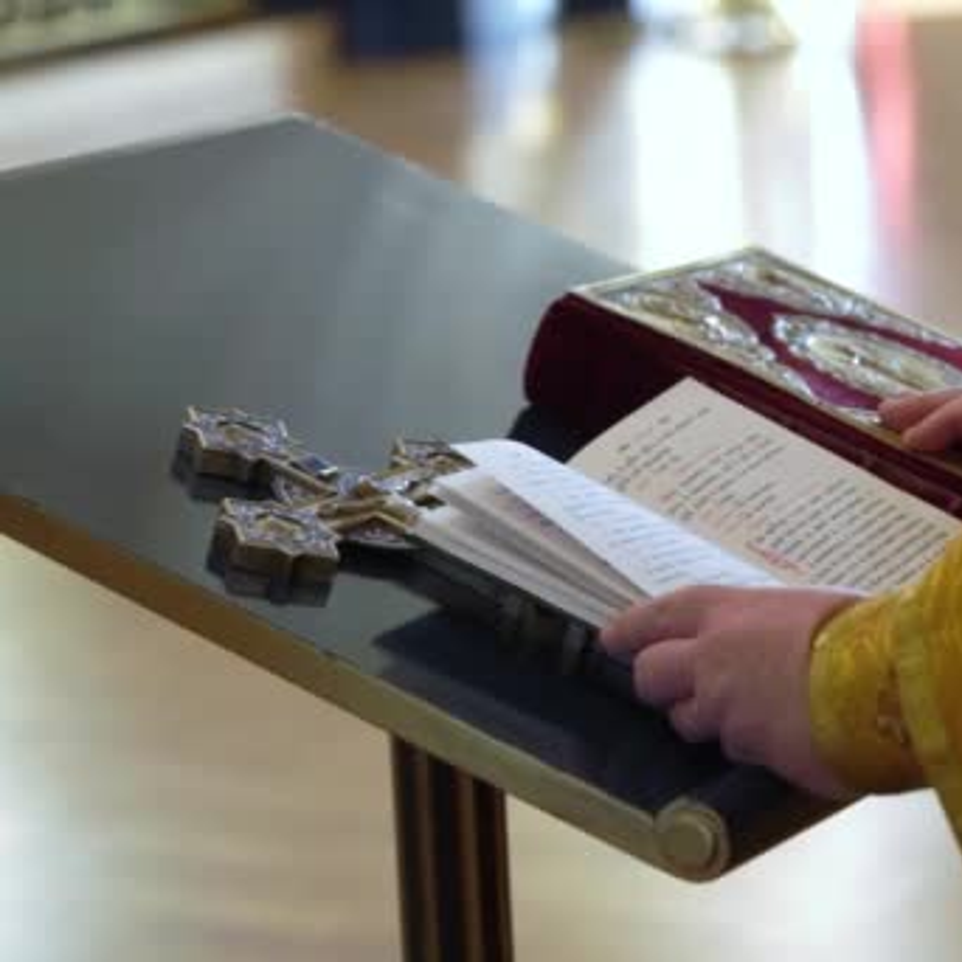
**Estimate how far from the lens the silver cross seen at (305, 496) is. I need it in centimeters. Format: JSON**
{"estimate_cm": 193}

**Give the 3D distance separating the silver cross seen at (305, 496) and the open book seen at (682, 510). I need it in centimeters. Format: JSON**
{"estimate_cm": 17}

